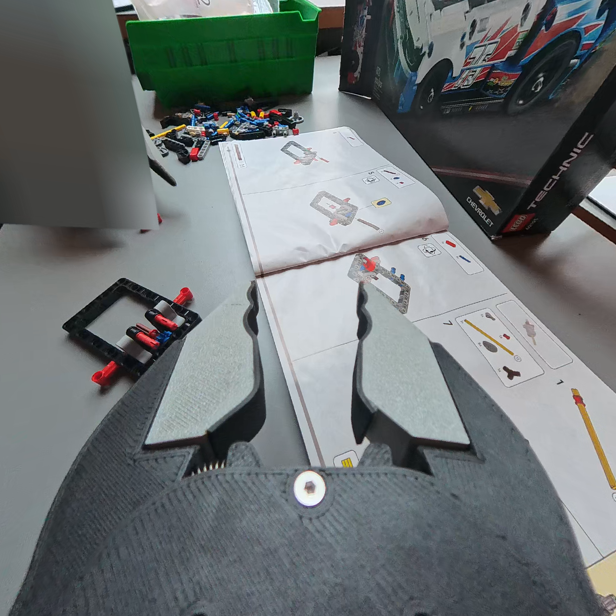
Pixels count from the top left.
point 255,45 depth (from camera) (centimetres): 41
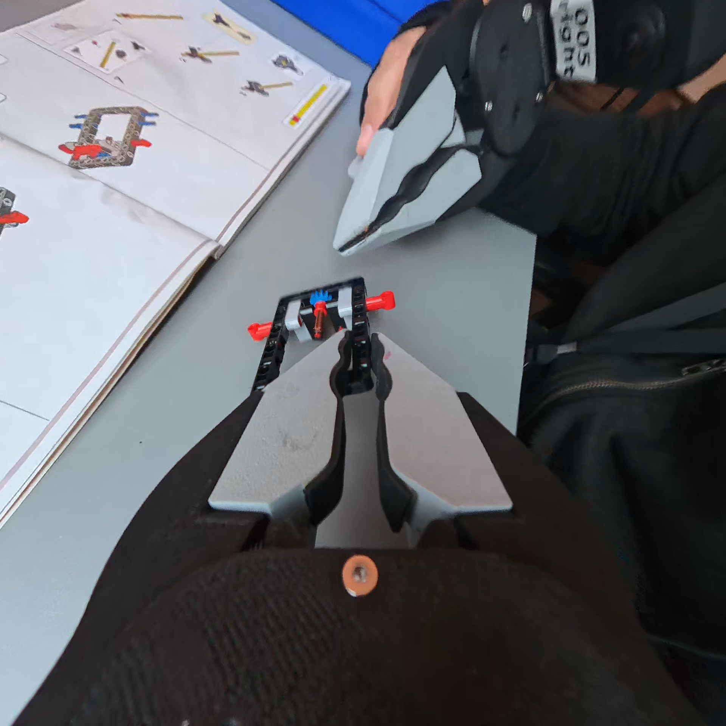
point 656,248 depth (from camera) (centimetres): 26
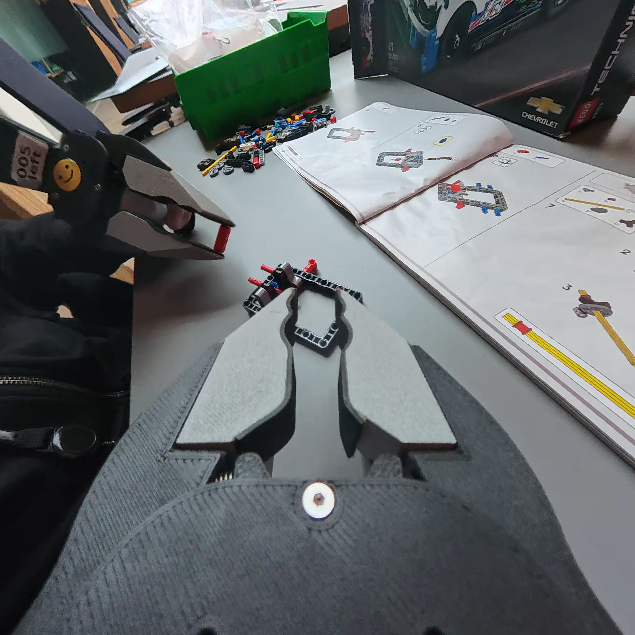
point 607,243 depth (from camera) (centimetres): 19
